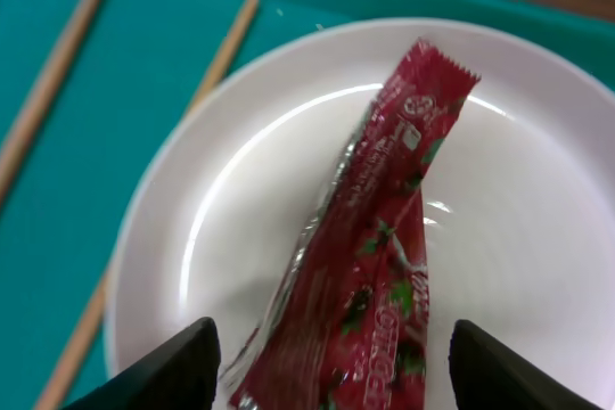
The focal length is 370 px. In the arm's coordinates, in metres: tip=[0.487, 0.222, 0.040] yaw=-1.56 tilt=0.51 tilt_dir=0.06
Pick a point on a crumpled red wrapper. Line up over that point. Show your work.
Crumpled red wrapper: pixel (369, 251)
Where the gripper would land: (334, 319)
Gap right in the picture ≈ 0.011 m
Gap up in the picture ≈ 0.021 m
Picture right, in the arm's axes = (cos(yaw), sin(yaw)) = (cos(-1.56), sin(-1.56)) = (0.011, -1.000)
Picture up, in the arm's axes = (-sin(yaw), cos(yaw)) = (1.000, 0.011)
Move = gap right × picture right + gap up × picture up = 0.011 × (0.011, -1.000) + 0.021 × (1.000, 0.011) = (0.021, -0.011) m
New position = tip + move = (0.487, 0.222) + (0.021, -0.011) = (0.508, 0.211) m
Length of the move = √(0.021² + (-0.011)²) = 0.024 m
Lined up before moving (within 0.02 m)? 0.024 ≥ 0.02, so no
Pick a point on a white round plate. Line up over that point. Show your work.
White round plate: pixel (541, 262)
Where the gripper would land: (334, 319)
Gap right in the picture ≈ 0.068 m
Gap up in the picture ≈ 0.018 m
Picture right, in the arm's axes = (cos(yaw), sin(yaw)) = (cos(-1.56), sin(-1.56)) = (0.011, -1.000)
Picture up, in the arm's axes = (-sin(yaw), cos(yaw)) = (1.000, 0.011)
Move = gap right × picture right + gap up × picture up = 0.068 × (0.011, -1.000) + 0.018 × (1.000, 0.011) = (0.019, -0.068) m
New position = tip + move = (0.487, 0.222) + (0.019, -0.068) = (0.506, 0.154) m
Length of the move = √(0.019² + (-0.068)²) = 0.071 m
Lined up before moving (within 0.02 m)? 0.071 ≥ 0.02, so no
